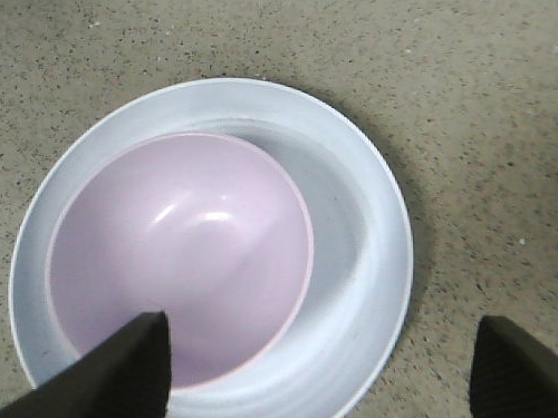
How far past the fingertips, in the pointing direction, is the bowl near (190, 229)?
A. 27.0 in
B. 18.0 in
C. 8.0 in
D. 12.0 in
C
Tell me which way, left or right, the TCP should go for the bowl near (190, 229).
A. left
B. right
A
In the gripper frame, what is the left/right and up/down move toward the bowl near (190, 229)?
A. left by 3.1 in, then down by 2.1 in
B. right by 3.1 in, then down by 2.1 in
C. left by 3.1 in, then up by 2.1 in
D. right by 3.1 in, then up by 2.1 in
A
